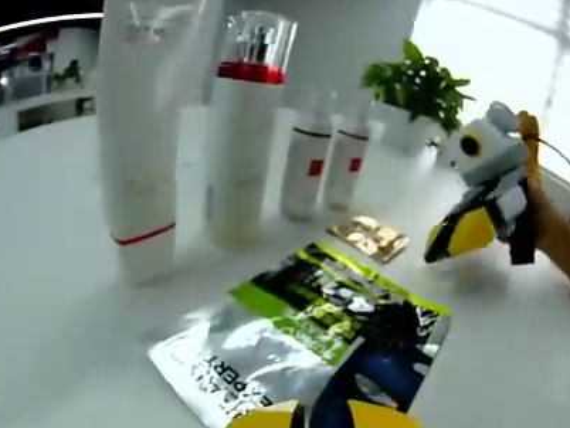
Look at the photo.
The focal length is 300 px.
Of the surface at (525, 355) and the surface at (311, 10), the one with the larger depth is the surface at (311, 10).
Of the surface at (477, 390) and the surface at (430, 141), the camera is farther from the surface at (430, 141).
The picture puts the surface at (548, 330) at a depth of nineteen centimetres.
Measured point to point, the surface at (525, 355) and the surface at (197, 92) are three hundred eleven centimetres apart.
